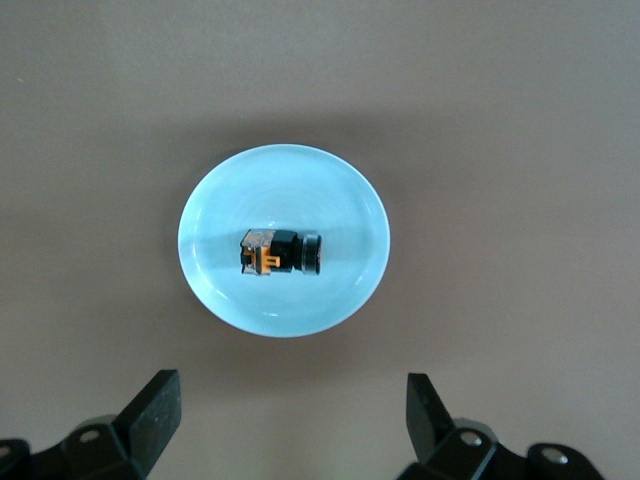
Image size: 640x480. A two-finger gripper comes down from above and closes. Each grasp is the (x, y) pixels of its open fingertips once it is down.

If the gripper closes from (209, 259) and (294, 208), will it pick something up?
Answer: No

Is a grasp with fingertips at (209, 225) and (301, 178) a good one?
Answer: No

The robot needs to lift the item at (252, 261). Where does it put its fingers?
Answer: [[237, 267], [324, 224]]

